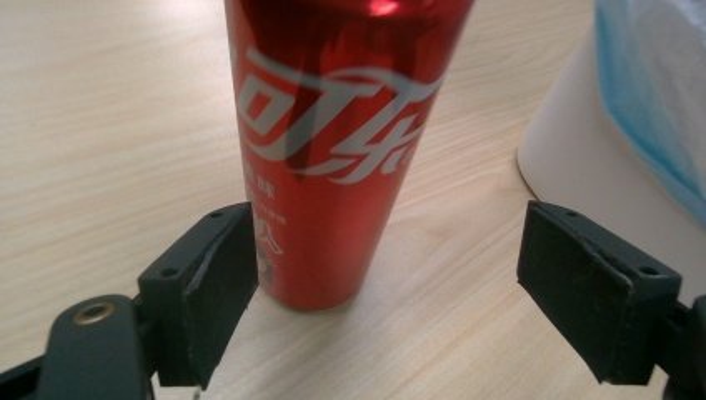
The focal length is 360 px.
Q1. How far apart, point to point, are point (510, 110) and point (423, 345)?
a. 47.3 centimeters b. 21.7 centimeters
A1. b

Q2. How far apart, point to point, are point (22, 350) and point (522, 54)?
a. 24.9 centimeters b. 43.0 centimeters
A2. b

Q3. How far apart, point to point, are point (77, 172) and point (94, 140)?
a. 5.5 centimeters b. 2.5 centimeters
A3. b

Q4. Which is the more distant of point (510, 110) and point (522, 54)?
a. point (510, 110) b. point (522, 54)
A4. b

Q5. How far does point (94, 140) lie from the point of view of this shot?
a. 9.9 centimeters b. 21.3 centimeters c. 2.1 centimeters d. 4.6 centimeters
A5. b

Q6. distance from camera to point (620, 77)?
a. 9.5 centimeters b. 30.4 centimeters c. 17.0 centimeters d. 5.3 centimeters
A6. c

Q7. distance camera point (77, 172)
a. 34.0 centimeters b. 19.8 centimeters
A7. b

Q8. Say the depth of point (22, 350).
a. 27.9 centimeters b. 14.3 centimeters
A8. b

